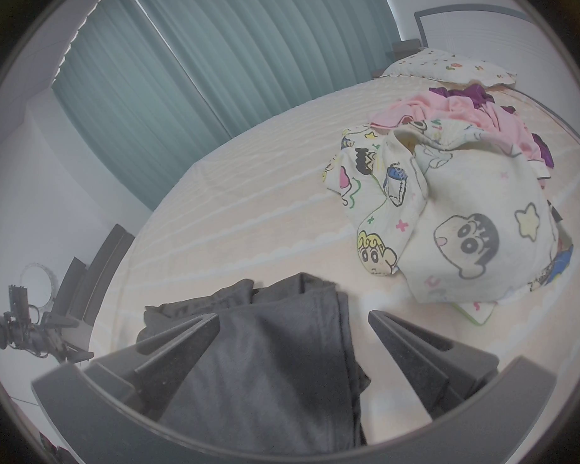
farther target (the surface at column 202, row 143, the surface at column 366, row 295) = the surface at column 202, row 143
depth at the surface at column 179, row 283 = 24.6 cm
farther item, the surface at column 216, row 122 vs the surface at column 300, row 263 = the surface at column 216, row 122
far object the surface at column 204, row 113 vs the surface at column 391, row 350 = the surface at column 204, row 113
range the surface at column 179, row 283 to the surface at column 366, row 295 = 28.7 cm
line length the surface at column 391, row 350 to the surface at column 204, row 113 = 174.9 cm
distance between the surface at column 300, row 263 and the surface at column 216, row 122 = 160.7 cm
